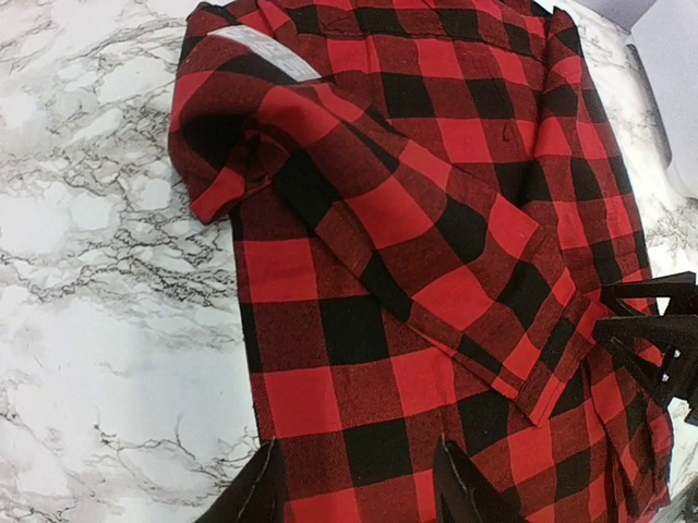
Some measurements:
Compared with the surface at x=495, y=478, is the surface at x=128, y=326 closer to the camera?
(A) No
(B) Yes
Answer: (B)
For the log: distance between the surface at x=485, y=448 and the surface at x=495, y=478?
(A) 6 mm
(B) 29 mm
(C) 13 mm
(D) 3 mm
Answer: (B)
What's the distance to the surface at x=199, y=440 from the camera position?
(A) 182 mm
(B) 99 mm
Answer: (A)
